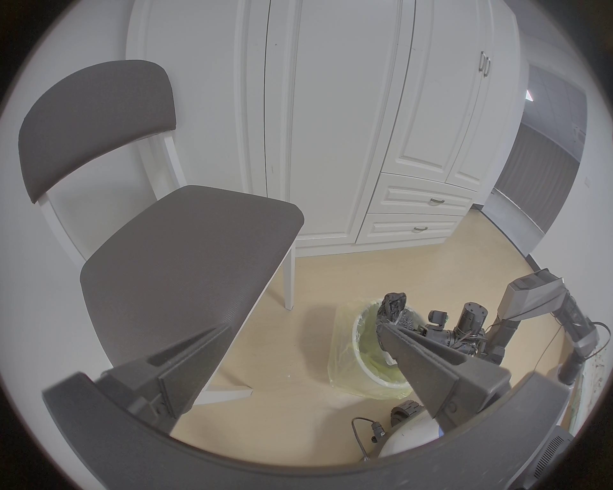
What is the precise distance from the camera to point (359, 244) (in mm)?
825

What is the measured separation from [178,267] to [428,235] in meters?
1.164

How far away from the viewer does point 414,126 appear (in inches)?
16.63

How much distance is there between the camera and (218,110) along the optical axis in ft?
1.049

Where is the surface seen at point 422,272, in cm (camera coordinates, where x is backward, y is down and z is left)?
(-79.9, 15.2, -65.1)

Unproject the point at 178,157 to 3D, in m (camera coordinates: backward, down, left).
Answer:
(-0.372, -0.258, 0.372)

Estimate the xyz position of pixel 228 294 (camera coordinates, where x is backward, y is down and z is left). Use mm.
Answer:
(-182, 59, 93)

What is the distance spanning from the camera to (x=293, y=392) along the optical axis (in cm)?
40.8

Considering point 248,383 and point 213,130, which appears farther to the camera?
point 248,383

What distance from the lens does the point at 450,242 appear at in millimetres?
1028

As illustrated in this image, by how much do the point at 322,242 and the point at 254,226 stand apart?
50.7 centimetres

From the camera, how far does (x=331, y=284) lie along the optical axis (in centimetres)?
72.0

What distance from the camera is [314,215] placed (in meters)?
0.634

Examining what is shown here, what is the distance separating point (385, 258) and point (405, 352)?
2.906ft

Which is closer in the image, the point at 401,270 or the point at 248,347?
the point at 248,347

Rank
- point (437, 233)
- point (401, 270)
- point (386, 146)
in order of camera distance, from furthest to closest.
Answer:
1. point (437, 233)
2. point (401, 270)
3. point (386, 146)

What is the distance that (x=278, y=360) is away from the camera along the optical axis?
18.80 inches

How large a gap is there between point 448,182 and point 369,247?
52.8 centimetres

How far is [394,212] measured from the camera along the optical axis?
2.270 ft

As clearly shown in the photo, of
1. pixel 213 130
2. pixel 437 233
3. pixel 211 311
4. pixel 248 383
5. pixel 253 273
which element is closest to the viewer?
pixel 211 311

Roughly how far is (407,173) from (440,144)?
0.195 metres

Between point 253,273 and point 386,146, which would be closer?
point 253,273

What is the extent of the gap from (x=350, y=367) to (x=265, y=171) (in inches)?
22.77
